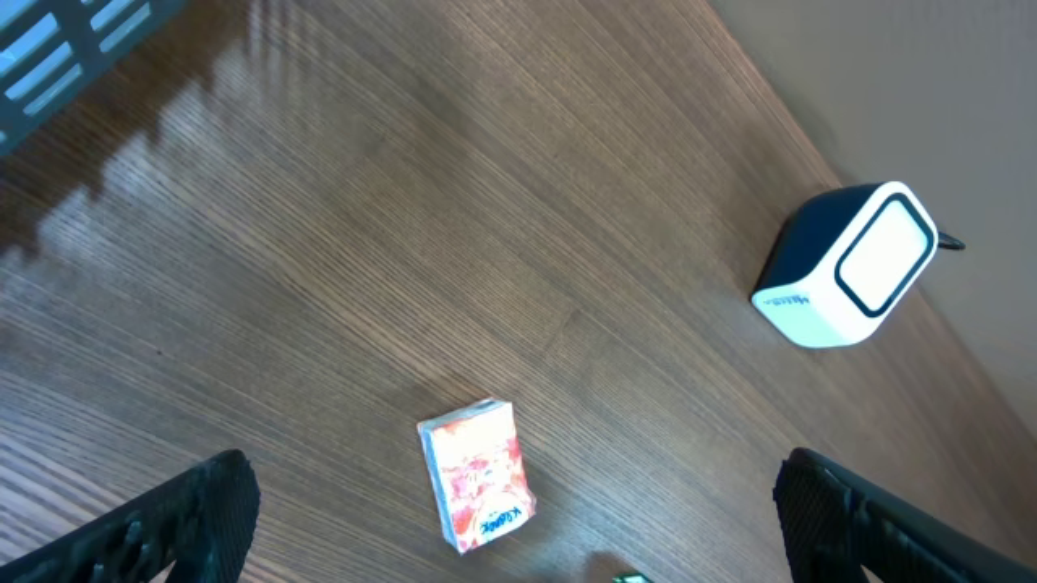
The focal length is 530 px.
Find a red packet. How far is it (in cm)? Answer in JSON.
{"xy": [470, 439], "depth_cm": 29.3}
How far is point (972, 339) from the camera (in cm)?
59.4
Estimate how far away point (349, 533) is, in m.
0.290
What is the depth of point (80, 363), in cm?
24.0
